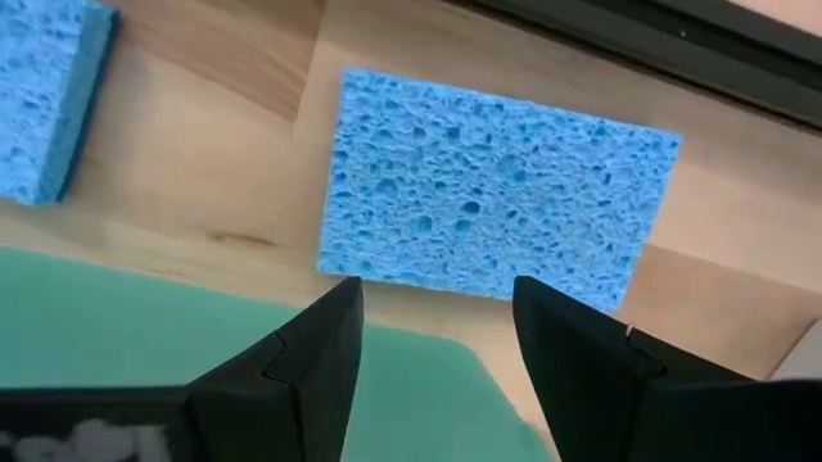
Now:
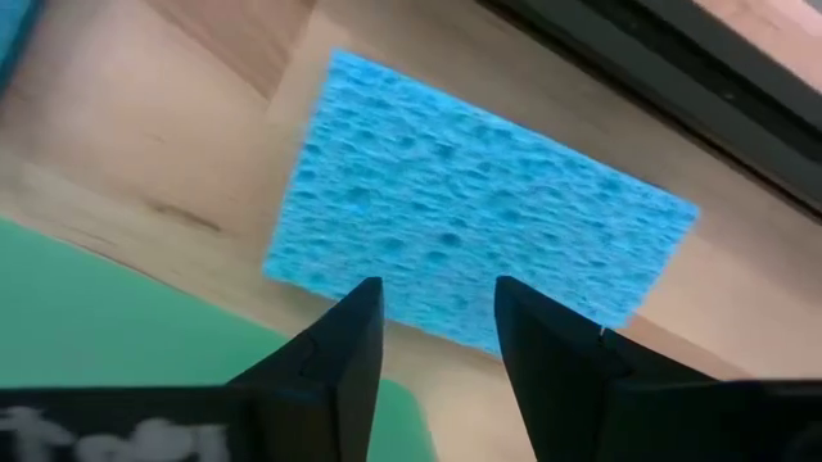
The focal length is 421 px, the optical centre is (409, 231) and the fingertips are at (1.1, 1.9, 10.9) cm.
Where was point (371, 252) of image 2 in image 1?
[406, 232]
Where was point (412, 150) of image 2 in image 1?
[424, 137]
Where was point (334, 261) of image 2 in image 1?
[376, 247]
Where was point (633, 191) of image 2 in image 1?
[620, 132]
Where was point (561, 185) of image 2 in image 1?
[557, 140]
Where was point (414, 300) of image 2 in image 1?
[451, 268]
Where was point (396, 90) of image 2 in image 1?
[399, 90]
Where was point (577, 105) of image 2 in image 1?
[554, 71]
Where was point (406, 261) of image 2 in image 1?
[438, 234]
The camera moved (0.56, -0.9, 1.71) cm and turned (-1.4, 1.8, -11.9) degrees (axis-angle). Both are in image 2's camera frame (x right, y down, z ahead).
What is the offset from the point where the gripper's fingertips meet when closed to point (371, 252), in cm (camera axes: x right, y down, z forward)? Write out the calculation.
Same point in image 1: (406, 232)
Lens distortion: small
Corrected for the turn = (406, 232) rotated by (1.4, -1.8, 11.9) degrees = (394, 220)
Shift in y = 220 − 252 = -32 px
Pixels from centre = 220 − 231 = -11 px
Depth = (focal length × move down − pixels from centre × move ahead) ÷ shift = (421 × (-0.9) − (-11) × 1.71) ÷ (-32) = (-378.9 − (-18.81)) ÷ (-32) = -360.09 ÷ (-32) = 11.3 cm
Right of the camera = (x − centre x) × depth ÷ focal length = (371 − 409) × 11.3 ÷ 421 = -1.0 cm
Down from the camera = (y − centre y) × depth ÷ focal length = (252 − 231) × 11.3 ÷ 421 = 0.6 cm
From the fingertips = (right, down, depth) − fingertips = (-1.0, 0.6, 11.3) − (1.1, 1.9, 10.9) = (-2.1, -1.3, 0.4) cm
Between the fingers? maybe
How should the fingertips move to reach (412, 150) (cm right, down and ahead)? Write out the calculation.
Same point in image 1: (424, 137)
Lens distortion: small
Corrected for the turn = (424, 137) rotated by (1.4, -1.8, 11.9) degrees = (431, 130)
Shift in y = 130 − 150 = -20 px
Pixels from centre = 130 − 231 = -101 px
Depth = (focal length × move down − pixels from centre × move ahead) ÷ shift = (421 × (-0.9) − (-101) × 1.71) ÷ (-20) = (-378.9 − (-172.71)) ÷ (-20) = -206.19 ÷ (-20) = 10.3 cm
Right of the camera = (x − centre x) × depth ÷ focal length = (412 − 409) × 10.3 ÷ 421 = 0.1 cm
Down from the camera = (y − centre y) × depth ÷ focal length = (150 − 231) × 10.3 ÷ 421 = -2.0 cm
From the fingertips = (right, down, depth) − fingertips = (0.1, -2.0, 10.3) − (1.1, 1.9, 10.9) = (-1.0, -3.9, -0.6) cm
Between the fingers? no
